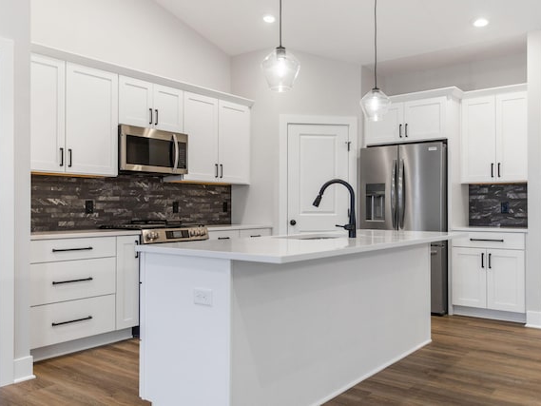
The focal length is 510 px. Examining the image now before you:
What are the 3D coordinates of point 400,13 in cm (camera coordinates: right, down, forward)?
(114, -165, 445)

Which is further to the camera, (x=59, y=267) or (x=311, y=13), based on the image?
(x=311, y=13)

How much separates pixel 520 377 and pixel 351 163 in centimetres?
289

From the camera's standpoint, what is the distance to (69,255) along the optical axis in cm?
366

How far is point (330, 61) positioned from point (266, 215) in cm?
182

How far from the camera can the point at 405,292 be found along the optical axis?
11.9 ft

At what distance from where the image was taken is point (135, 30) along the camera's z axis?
4.74 metres

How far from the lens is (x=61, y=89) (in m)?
3.85

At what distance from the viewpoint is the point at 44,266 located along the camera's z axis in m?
3.51

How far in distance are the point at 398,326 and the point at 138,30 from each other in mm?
3474

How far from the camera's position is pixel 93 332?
3.83 meters

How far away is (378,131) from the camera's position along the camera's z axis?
5604mm

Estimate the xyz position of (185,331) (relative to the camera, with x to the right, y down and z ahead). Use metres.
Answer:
(-0.39, 0.60, 2.38)

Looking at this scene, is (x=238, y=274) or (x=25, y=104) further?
(x=25, y=104)

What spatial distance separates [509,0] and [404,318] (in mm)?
2670

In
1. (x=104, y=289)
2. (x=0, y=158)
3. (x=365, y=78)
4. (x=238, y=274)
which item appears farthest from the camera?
(x=365, y=78)

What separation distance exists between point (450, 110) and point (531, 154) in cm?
93

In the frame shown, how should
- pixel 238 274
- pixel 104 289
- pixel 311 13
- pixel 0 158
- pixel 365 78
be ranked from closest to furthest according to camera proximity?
pixel 238 274
pixel 0 158
pixel 104 289
pixel 311 13
pixel 365 78

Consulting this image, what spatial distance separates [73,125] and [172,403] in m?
2.39

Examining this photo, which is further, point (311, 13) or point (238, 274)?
point (311, 13)

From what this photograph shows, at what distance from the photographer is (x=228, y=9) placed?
481cm

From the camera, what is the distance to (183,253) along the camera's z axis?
2305 mm

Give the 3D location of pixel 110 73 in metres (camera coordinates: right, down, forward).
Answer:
(-1.31, -1.06, 4.20)
